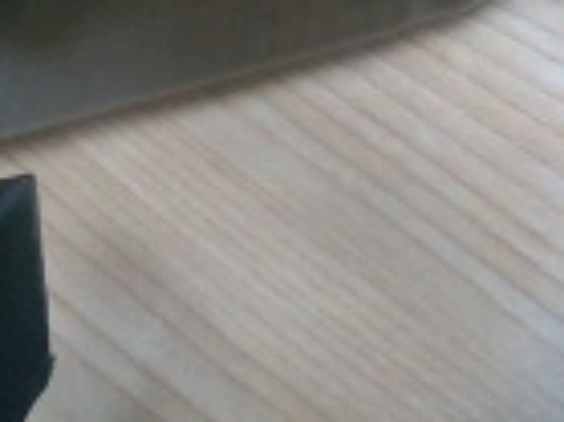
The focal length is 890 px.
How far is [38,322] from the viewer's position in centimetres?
9.2

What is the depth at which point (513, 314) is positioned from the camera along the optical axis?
0.12 m

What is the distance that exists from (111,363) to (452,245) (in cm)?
4.9

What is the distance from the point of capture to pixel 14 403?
87 mm

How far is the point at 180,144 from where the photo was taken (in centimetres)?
13.7

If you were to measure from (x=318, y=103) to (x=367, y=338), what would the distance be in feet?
0.13

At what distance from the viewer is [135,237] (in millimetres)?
129

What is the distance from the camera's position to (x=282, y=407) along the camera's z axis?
0.374ft

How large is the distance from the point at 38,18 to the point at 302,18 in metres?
0.04

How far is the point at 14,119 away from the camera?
132 millimetres

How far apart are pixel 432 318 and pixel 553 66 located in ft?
0.16

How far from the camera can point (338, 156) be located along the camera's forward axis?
0.13 m

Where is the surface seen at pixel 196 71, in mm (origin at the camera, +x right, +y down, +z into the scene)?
(-13, -22, 135)

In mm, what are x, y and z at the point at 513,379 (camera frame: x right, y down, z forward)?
(30, 22, 114)

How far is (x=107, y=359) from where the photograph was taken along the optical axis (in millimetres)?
119

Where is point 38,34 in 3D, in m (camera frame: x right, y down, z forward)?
(-0.032, -0.024, 0.118)

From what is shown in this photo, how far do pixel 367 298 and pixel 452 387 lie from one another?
17 mm

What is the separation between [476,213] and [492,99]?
2.1 centimetres
